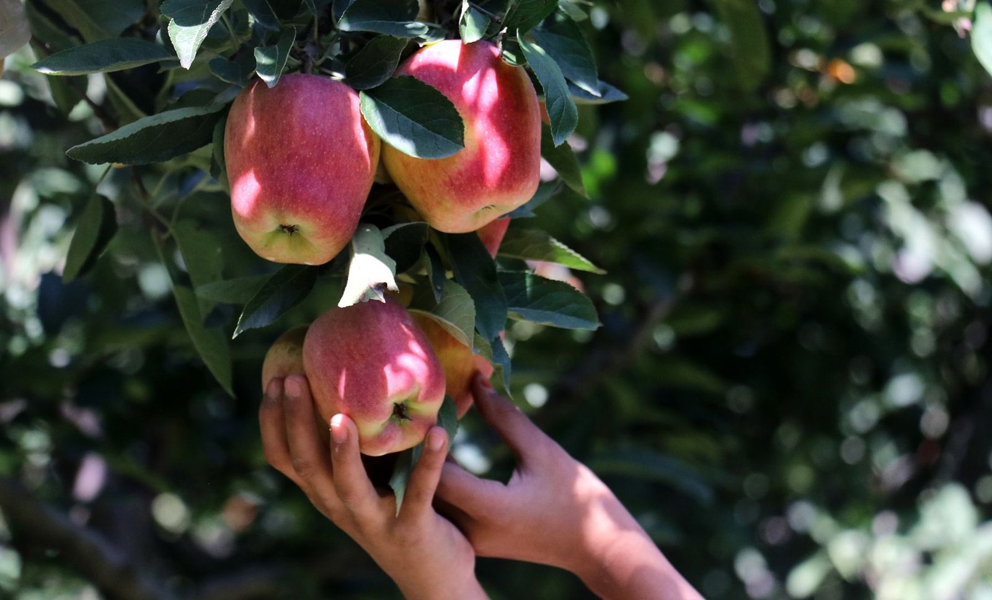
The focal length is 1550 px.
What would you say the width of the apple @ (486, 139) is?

2.7 in.

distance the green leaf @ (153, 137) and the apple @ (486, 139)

5.7 in.

